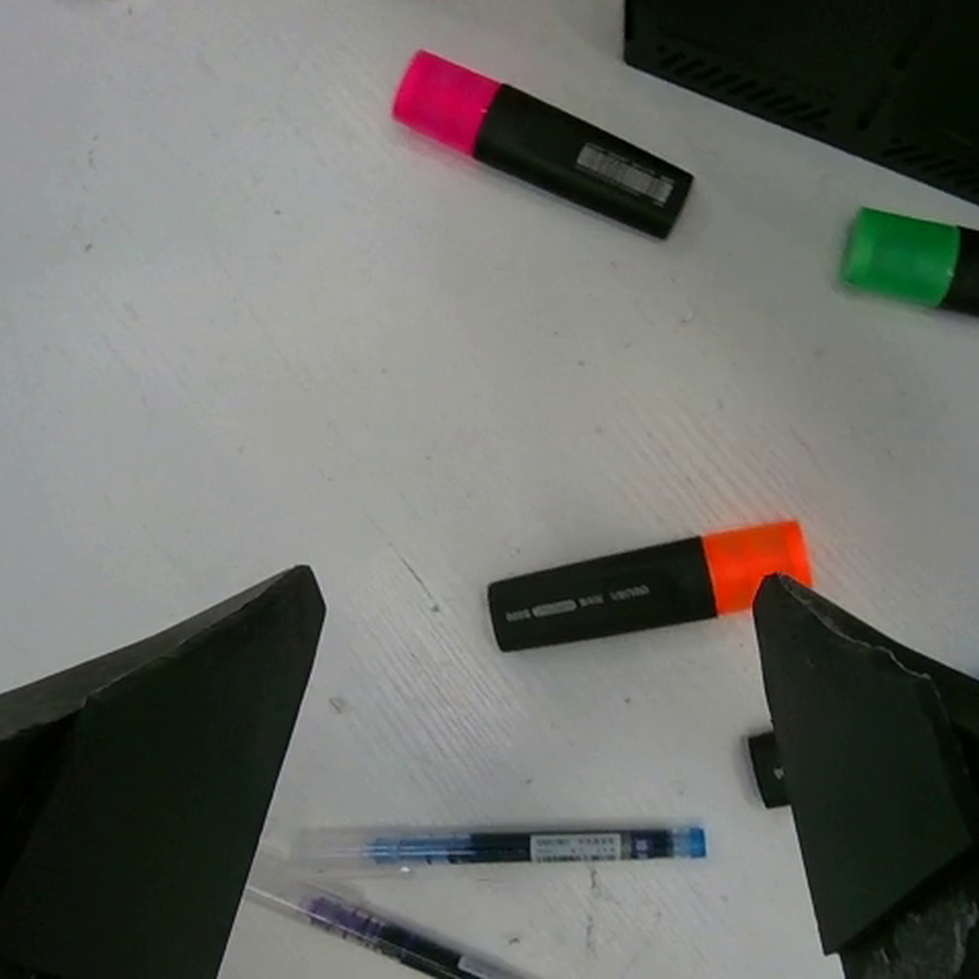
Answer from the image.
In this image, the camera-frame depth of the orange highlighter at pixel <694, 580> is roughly 25.6 cm.
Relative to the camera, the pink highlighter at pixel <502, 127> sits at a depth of 26.6 cm.
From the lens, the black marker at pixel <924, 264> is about 25.5 cm away.
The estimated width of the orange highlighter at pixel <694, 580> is 2.6 cm.
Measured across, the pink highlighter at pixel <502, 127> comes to 2.5 cm.
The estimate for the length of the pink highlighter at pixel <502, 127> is 10.4 cm.
